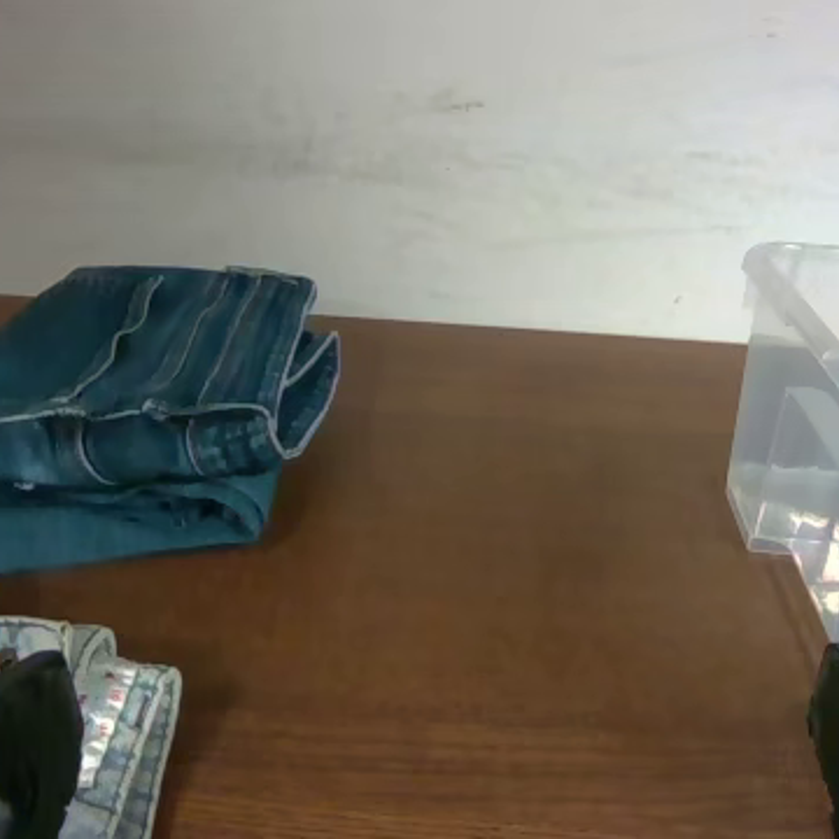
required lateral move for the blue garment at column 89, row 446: left
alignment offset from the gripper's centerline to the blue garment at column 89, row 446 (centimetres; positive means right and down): (-17, 9)
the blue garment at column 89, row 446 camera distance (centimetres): 35
